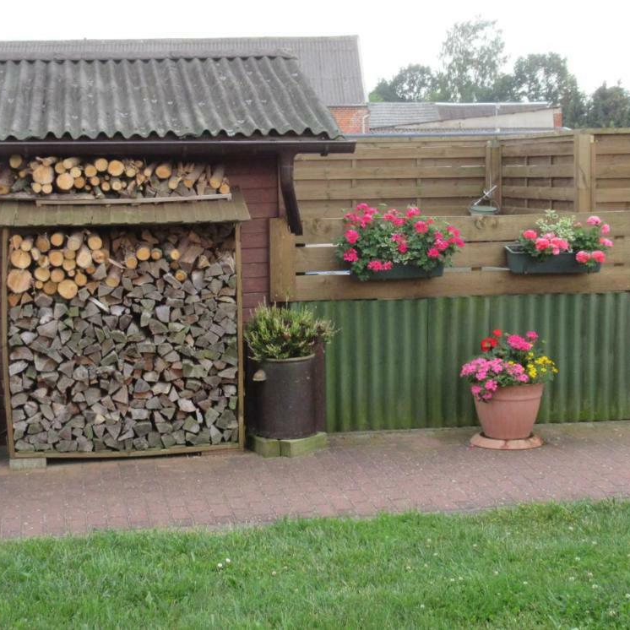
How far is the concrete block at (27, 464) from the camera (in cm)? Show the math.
Edge pixels: (8, 464), (47, 464)
Real size ≈ 28.9 cm
Apparent size = 47 - 8 = 39 px
Focal length ≈ 1050 px
Depth = focal length × real size / apparent size = 1050 × 28.9 / 39 = 778.1 cm
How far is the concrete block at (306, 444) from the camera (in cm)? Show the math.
Edge pixels: (279, 450), (328, 440)
Real size ≈ 38.0 cm
Apparent size = √((328 - 279)² + (450 - 440)²) = 50 px
Depth = focal length × real size / apparent size = 1050 × 38.0 / 50 = 798.0 cm
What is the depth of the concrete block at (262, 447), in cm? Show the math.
Edge pixels: (249, 444), (280, 450)
Real size ≈ 24.0 cm
Apparent size = √((280 - 249)² + (450 - 444)²) = 32 px
Depth = focal length × real size / apparent size = 1050 × 24.0 / 32 = 787.5 cm
